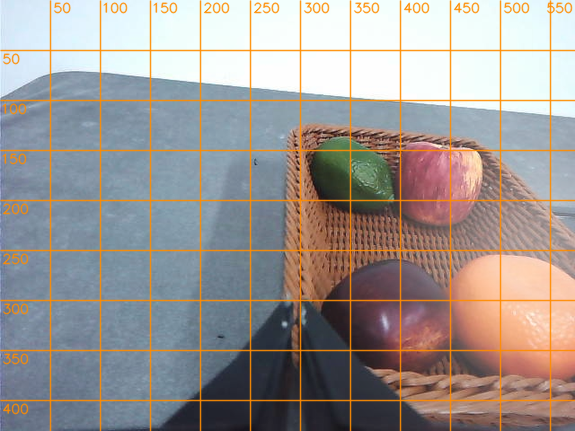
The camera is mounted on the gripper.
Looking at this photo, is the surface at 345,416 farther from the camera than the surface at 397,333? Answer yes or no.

no

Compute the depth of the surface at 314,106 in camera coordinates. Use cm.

66.1

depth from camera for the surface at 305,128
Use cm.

39.5

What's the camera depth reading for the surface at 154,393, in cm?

22.2

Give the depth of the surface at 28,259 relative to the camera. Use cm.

29.7

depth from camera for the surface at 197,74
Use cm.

68.5

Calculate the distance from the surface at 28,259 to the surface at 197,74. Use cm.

47.3

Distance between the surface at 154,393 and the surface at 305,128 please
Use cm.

26.4

